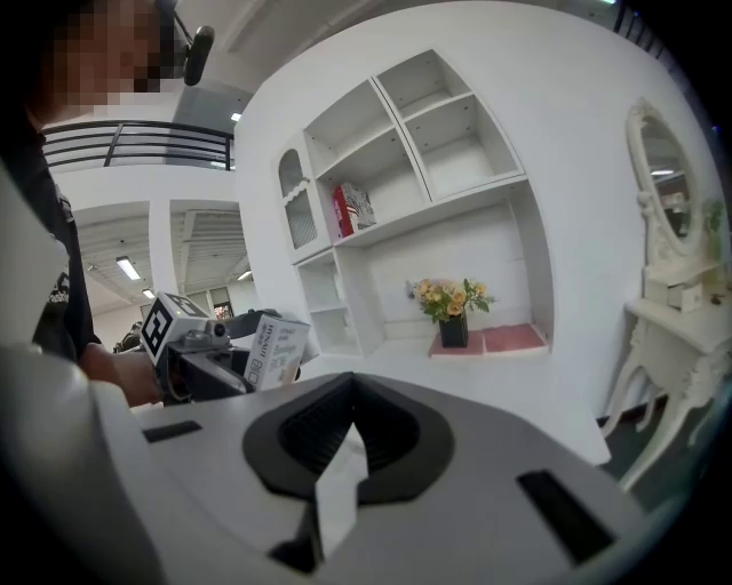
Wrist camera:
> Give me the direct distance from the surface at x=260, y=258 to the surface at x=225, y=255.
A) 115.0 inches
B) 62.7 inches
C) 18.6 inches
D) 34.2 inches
A) 115.0 inches
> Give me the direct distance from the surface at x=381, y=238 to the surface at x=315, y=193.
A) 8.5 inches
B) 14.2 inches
B) 14.2 inches
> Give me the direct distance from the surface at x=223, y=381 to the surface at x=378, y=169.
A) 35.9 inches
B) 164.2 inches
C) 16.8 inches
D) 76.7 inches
A) 35.9 inches
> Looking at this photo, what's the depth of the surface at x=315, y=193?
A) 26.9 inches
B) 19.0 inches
A) 26.9 inches
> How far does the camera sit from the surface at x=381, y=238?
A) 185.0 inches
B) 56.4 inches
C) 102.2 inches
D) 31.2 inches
D) 31.2 inches
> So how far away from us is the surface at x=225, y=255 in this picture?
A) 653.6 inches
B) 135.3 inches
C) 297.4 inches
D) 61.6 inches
B) 135.3 inches
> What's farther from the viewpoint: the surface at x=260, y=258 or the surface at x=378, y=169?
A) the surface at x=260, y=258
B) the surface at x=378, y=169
A) the surface at x=260, y=258
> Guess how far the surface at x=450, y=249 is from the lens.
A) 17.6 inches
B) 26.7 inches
B) 26.7 inches
